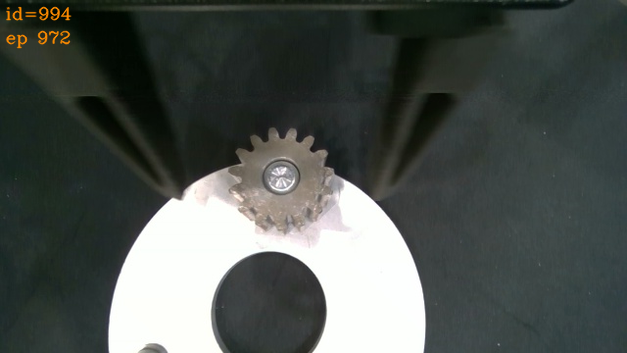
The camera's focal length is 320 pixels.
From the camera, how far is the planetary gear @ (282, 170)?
roughly 0.121 meters
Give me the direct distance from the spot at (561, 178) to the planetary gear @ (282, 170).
roughly 0.151 meters
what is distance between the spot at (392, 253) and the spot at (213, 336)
roughly 0.087 meters
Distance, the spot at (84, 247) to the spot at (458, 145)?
roughly 0.195 meters
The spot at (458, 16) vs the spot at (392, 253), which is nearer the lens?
the spot at (458, 16)
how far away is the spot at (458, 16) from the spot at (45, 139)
roughly 0.196 meters
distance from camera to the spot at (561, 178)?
roughly 0.167 meters
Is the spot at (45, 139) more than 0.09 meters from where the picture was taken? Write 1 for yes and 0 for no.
1
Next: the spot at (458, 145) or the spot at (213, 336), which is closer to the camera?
the spot at (213, 336)
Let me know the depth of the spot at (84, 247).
roughly 0.151 meters
